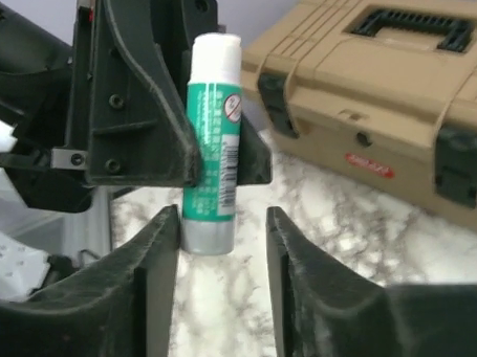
### To pick up the white cap at pixel 217,51, how wide is it across (metres)? Format: JSON
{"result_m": 0.018}

### i need the depth for the white cap at pixel 217,51
I need it in metres. Format: JSON
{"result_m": 0.140}

### Could you estimate how far the glue stick is from the camera (metres)? Format: JSON
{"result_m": 0.139}

### How far apart, point to point, are the white cap at pixel 217,51 and the glue stick at pixel 213,101 (metres)? Format: JSON
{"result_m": 0.017}

